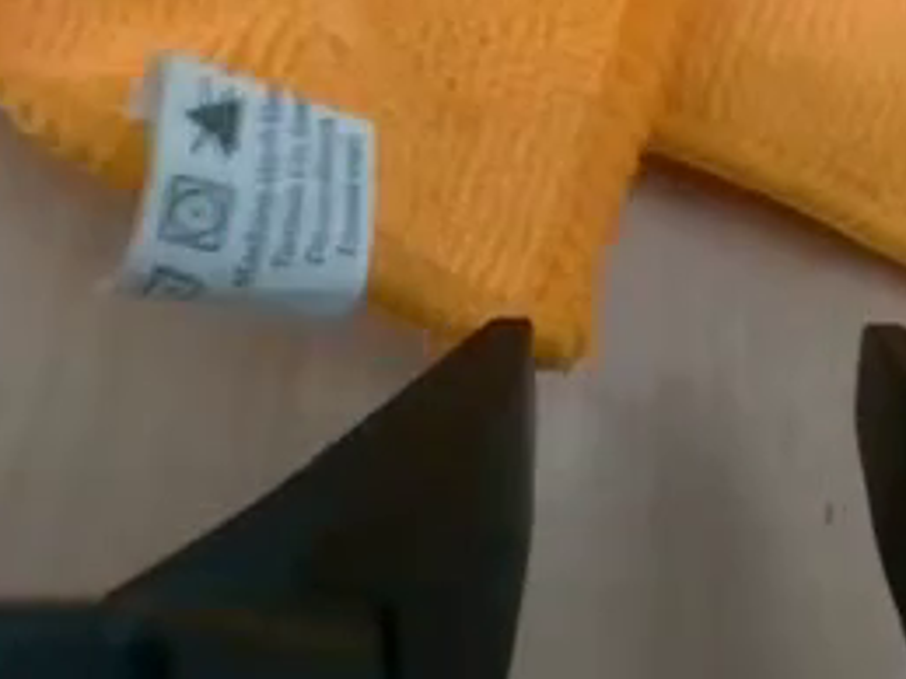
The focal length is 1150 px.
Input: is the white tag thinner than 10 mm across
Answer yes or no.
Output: no
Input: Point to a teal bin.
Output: not found
